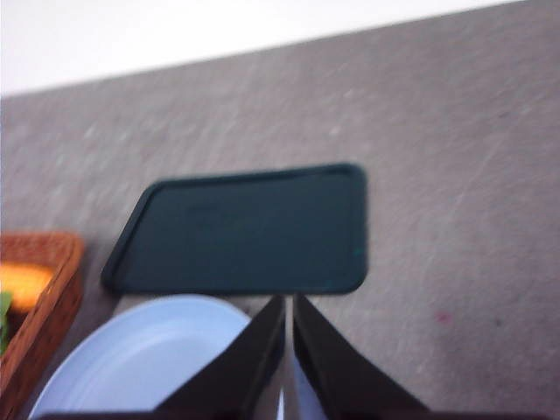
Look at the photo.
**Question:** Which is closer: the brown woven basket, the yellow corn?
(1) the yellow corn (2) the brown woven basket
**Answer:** 2

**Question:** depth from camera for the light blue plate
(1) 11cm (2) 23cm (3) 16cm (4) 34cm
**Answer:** 4

